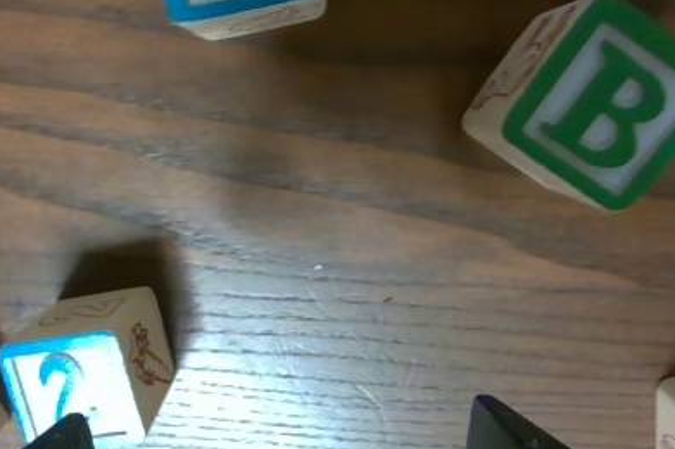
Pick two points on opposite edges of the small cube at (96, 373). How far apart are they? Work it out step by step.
Physical span ~ 4.0 cm
Edges: (9, 395), (170, 355)
Span in the image = sqrt((170 - 9)**2 + (395 - 355)**2) = 166 px
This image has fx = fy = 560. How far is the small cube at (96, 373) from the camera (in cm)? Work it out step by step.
Depth = focal length * physical span / span in the image = 560 * 4.0 / 166 = 13.5 cm
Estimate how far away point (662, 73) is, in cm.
9.8
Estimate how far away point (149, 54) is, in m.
0.135
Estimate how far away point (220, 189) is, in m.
0.142
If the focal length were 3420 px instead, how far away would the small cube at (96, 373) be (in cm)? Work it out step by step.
Depth = focal length * physical span / span in the image = 3420 * 4.0 / 166 = 82.4 cm
